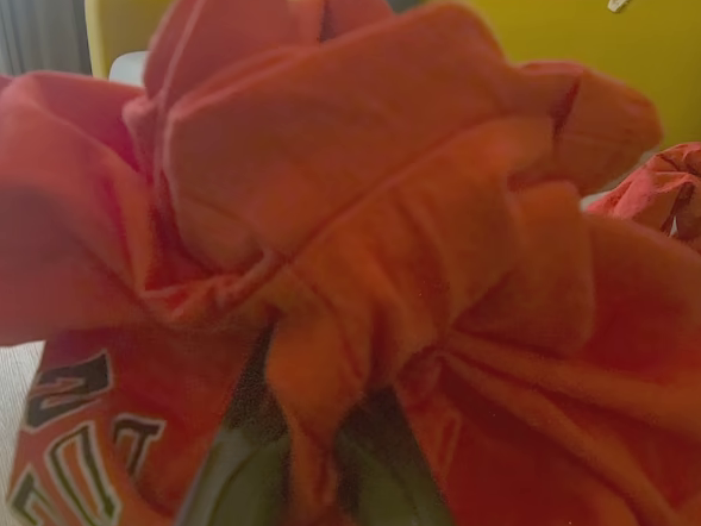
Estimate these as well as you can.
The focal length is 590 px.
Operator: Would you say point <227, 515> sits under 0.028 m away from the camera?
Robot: Nope
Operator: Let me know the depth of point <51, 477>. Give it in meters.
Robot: 0.104 m from the camera.
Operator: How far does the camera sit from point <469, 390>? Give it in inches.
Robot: Looks like 4.0 in.
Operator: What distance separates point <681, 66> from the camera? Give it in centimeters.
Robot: 126.3 cm from the camera.
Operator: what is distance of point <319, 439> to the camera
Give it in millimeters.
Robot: 83 mm or so.
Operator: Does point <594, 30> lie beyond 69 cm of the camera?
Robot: Yep
